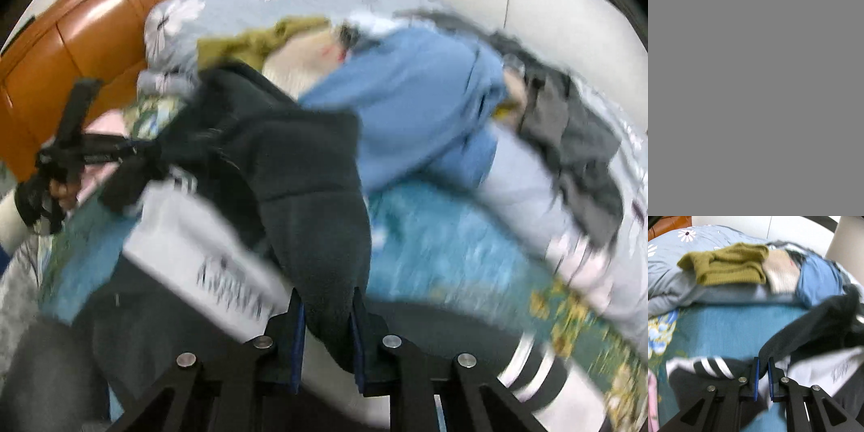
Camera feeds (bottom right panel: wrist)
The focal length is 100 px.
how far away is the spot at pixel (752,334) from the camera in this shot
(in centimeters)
21.8
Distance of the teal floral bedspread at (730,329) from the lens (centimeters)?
22.0
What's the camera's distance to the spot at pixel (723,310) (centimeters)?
24.8
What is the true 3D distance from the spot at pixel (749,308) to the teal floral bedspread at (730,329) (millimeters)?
75
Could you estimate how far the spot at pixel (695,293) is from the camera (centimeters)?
21.0
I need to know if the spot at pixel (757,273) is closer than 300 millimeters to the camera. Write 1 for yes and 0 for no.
1
